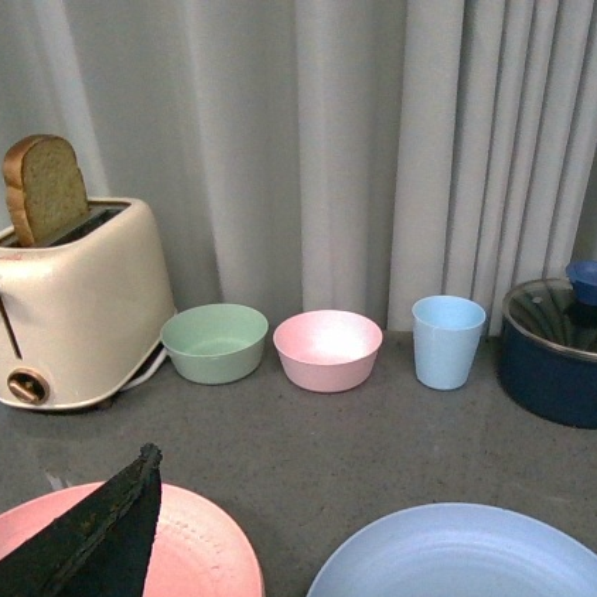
How far across, left or right, is the light blue plate @ (443, 590) from the jaws? (Unit: cm)
right by 5.9 cm
From this vantage point, how far off is the light blue plate @ (443, 590)? (Unit: cm)
around 38.5 cm
How far in front of the tool tip does the pink plate @ (204, 594) sit along the gripper's axis, ignoring sideways offset? (Unit: cm)
around 16.4 cm
Should the TCP slide left or right to align with the pink plate @ (204, 594)?
left
For the tool to point directly at the light blue plate @ (443, 590), does it move up or down in the camera picture?
down
